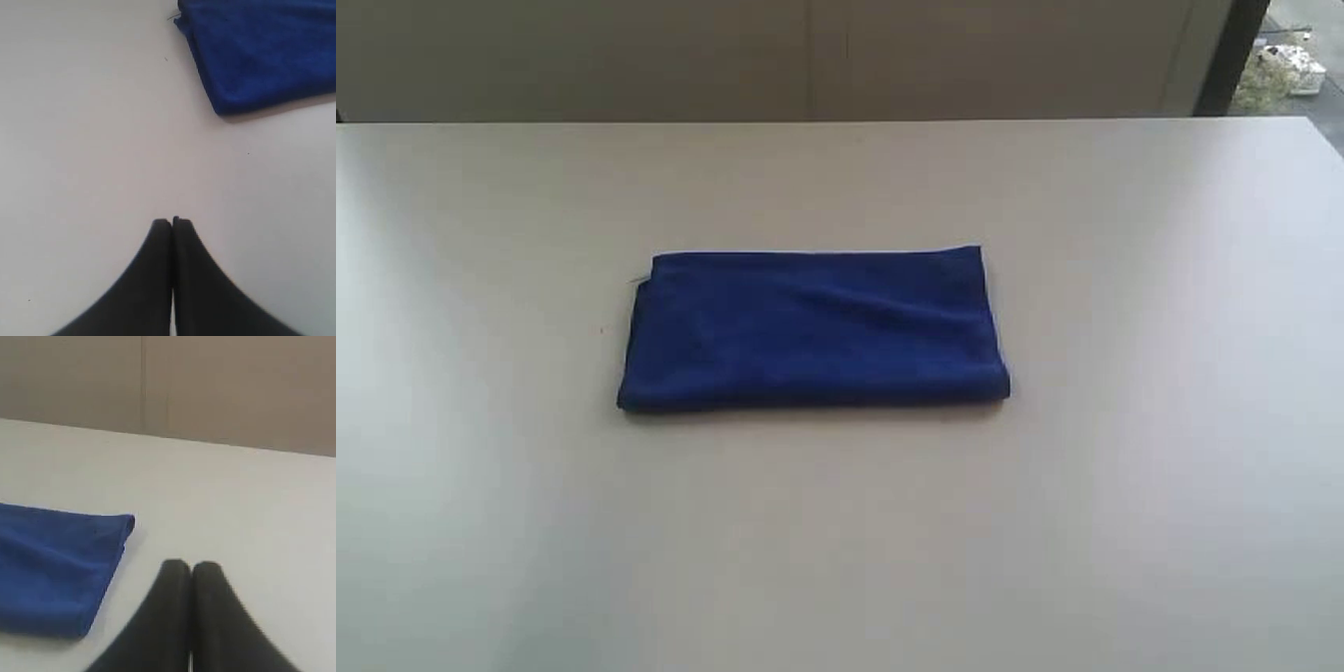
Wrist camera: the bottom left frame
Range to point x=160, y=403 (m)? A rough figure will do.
I'd estimate 1.07 m.
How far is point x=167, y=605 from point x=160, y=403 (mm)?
Estimated: 1006 mm.
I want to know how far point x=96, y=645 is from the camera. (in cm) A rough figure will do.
43 cm from the camera.
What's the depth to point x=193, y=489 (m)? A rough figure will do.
0.64 m.
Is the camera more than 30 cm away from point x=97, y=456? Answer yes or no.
yes
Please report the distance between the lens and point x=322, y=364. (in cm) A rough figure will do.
98 cm or so.
